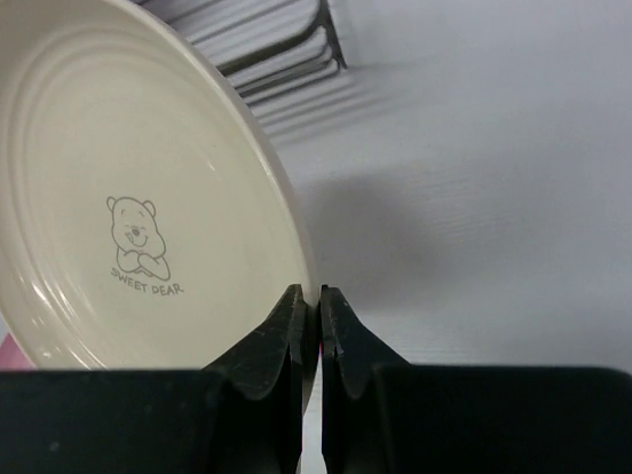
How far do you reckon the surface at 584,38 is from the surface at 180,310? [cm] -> 31.6
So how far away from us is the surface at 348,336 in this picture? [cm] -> 9.8
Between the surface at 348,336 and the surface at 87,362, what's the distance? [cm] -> 17.2
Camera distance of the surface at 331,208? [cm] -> 35.8
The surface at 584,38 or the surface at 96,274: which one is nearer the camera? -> surface at 96,274
